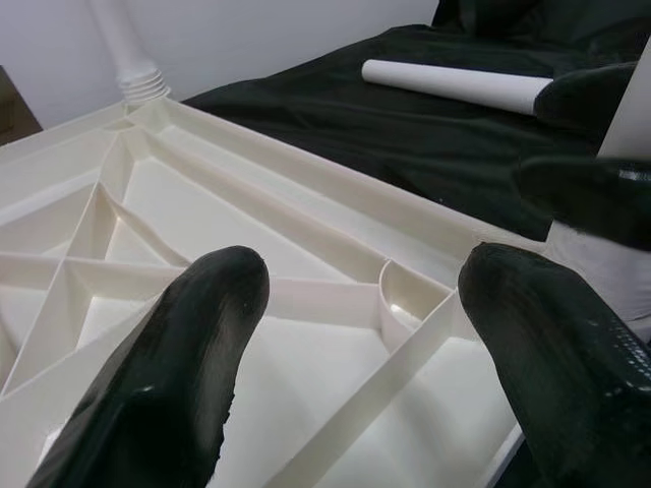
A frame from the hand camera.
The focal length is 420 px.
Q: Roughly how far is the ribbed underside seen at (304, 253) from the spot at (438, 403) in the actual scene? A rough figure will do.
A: 131 millimeters
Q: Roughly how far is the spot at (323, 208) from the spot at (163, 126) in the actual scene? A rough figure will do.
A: 257 millimeters
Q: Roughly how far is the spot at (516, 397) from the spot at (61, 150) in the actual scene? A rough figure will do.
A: 410 millimeters
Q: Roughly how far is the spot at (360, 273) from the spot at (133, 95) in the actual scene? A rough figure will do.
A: 380 millimeters
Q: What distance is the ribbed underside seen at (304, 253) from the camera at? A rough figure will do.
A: 275 millimeters
